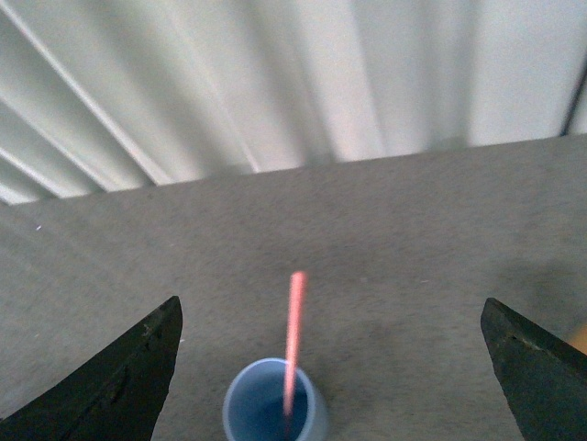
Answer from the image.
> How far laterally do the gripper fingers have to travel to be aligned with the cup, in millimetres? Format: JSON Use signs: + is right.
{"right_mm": -46}
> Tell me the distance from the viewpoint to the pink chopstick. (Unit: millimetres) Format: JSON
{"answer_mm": 327}
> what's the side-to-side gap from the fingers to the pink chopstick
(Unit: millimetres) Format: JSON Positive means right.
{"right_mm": -14}
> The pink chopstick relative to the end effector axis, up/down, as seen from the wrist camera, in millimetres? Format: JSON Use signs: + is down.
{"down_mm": 233}
